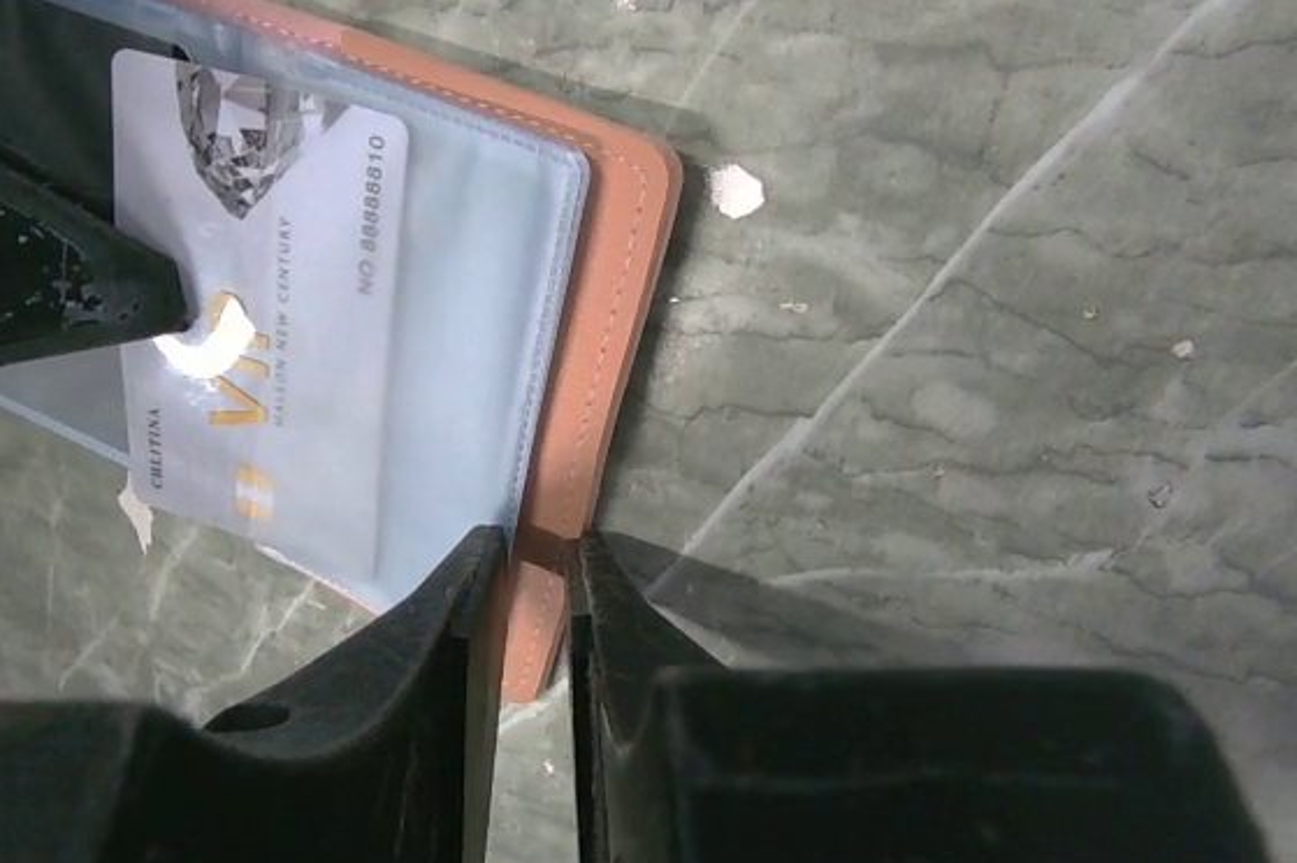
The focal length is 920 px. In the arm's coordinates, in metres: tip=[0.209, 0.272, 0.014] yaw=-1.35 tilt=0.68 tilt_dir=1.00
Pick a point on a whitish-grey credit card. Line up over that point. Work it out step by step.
Whitish-grey credit card: pixel (267, 186)
Spot straight below the gripper: (553, 539)
Offset right in the image: about -0.048 m
Offset up in the image: about 0.054 m
Image right, in the arm's axes = (cos(yaw), sin(yaw)) = (cos(-1.35), sin(-1.35)) = (0.219, -0.976)
Image up, in the arm's axes = (-sin(yaw), cos(yaw)) = (0.976, 0.219)
Move = offset right * image right + offset up * image up = -0.048 * (0.219, -0.976) + 0.054 * (0.976, 0.219) = (0.042, 0.059) m
Target = tip + move = (0.209, 0.272) + (0.042, 0.059) = (0.251, 0.331) m
Length of the move = sqrt(0.042^2 + 0.059^2) = 0.072 m
Lined up already (within 0.02 m)? 0.072 >= 0.02, so no
